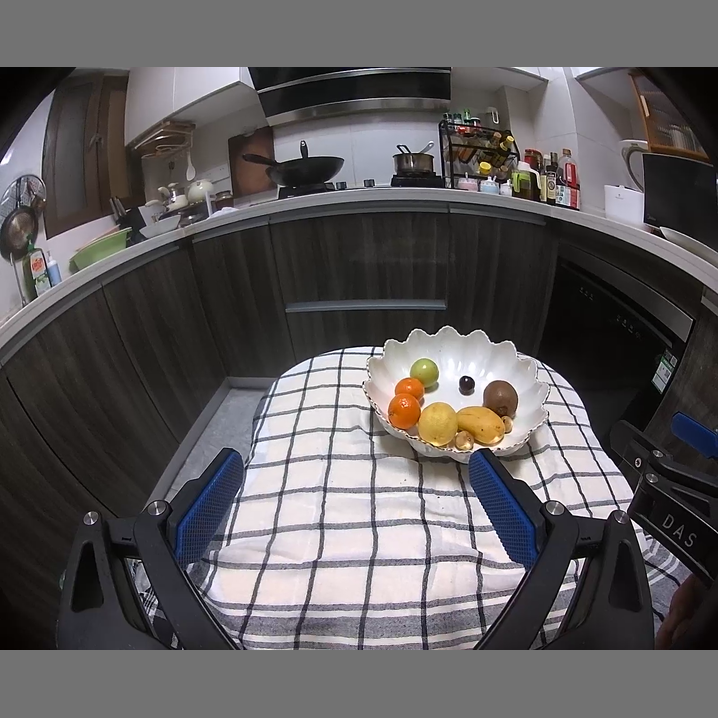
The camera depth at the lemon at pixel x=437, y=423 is thirty-four centimetres.
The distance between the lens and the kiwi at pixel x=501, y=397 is thirty-six centimetres.
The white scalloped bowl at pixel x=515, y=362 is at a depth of forty-two centimetres.
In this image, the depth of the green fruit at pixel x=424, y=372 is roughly forty-four centimetres.
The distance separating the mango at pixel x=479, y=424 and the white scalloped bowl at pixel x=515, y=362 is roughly sixteen centimetres.
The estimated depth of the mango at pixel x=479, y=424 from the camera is thirty-five centimetres.
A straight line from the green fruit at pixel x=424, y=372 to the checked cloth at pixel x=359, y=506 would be twenty-four centimetres long.
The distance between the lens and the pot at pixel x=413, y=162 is eighty-two centimetres.
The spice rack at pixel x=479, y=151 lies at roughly eighty-six centimetres from the camera.
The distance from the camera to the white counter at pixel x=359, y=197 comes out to seventy-three centimetres.
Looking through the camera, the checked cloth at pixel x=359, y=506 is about thirty-one centimetres away.
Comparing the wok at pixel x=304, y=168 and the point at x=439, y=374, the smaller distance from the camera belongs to the point at x=439, y=374.
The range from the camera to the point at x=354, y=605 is twenty centimetres.
